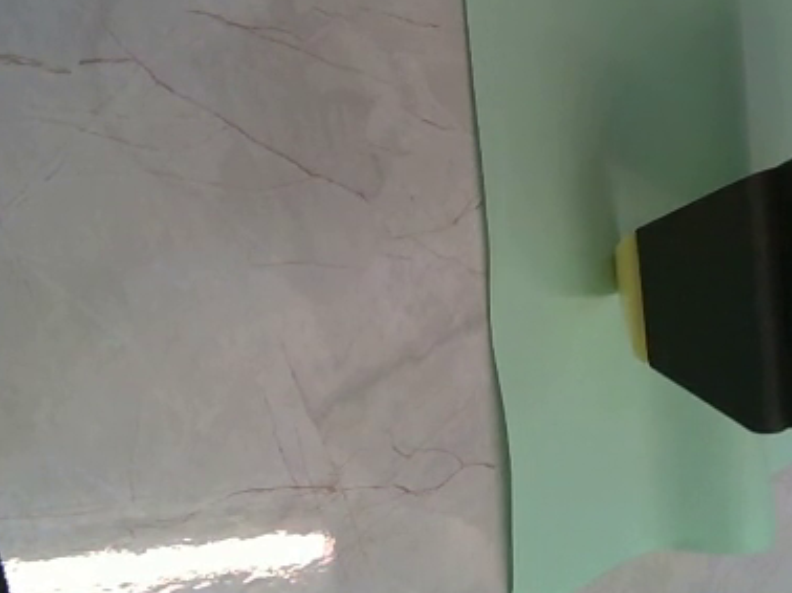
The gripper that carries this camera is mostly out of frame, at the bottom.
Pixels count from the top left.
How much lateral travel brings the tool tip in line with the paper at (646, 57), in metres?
Roughly 0.075 m right.
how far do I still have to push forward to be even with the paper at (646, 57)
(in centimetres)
Close to 17.7 cm.
